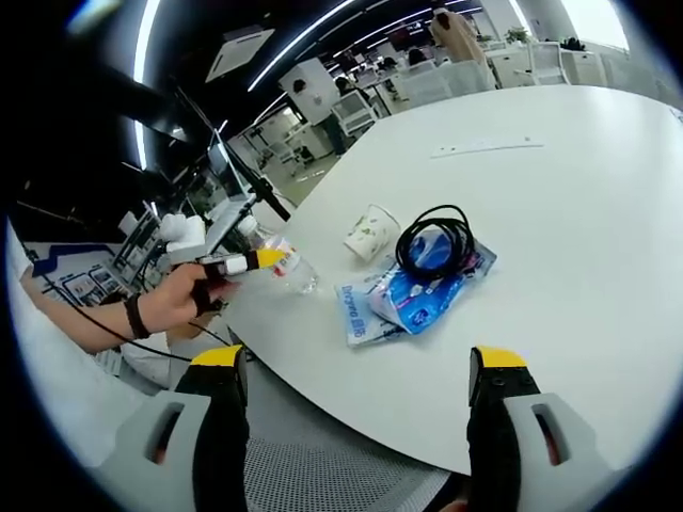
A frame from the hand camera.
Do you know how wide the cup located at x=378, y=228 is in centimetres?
8.3 cm
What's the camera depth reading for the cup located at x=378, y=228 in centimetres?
35.1 cm
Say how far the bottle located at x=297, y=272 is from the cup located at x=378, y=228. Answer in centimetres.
15.7 cm
